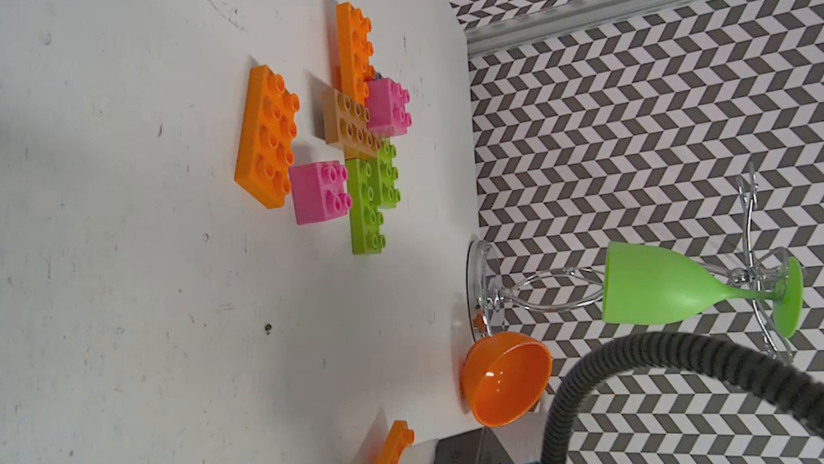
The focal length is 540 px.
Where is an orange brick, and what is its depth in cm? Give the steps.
Pixel: (268, 132)
Edges: (259, 201), (278, 76)
Apparent size = sqrt((278 - 259)^2 + (201 - 76)^2) = 126 px
True size: about 6.5 cm
Distance from the camera = focal length * true size / apparent size = 540 * 6.5 / 126 = 27.9 cm
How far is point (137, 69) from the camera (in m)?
0.220
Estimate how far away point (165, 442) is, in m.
0.215
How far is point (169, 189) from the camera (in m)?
0.230
